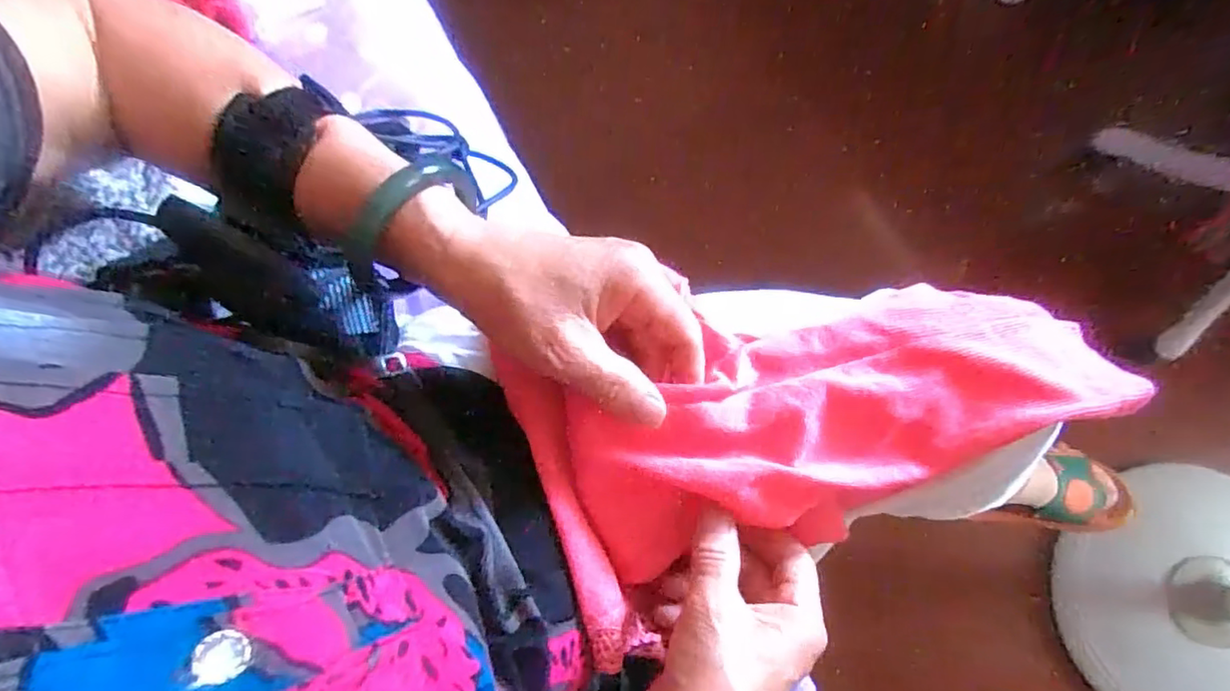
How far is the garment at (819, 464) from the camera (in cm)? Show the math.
Endpoints: (570, 575), (1154, 386)
True size ≈ 31.4 cm
Size in the image = √((1154 − 570)² + (575 − 386)²) = 614 px
Focal length ≈ 600 px
Distance = focal length × true size / size in the image = 600 × 31.4 / 614 = 30.7 cm
